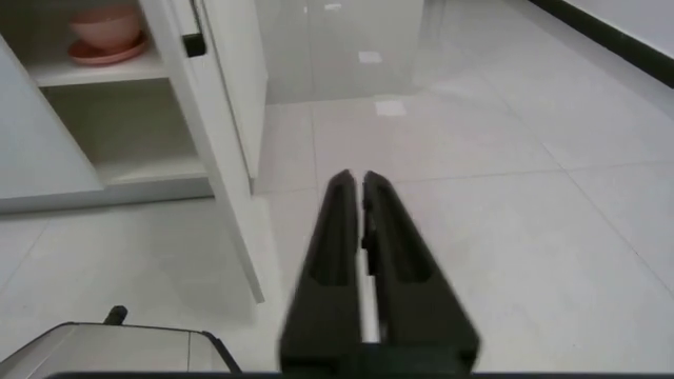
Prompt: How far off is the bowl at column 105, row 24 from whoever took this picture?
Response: Roughly 704 millimetres

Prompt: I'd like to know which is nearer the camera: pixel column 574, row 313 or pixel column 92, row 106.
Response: Pixel column 574, row 313

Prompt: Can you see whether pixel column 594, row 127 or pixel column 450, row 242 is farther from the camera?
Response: Pixel column 594, row 127

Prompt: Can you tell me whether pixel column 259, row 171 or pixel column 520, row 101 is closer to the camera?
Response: Pixel column 259, row 171

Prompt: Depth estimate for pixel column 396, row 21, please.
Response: Roughly 1188 millimetres

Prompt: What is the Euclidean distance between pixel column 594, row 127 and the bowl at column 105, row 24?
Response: Roughly 1387 millimetres

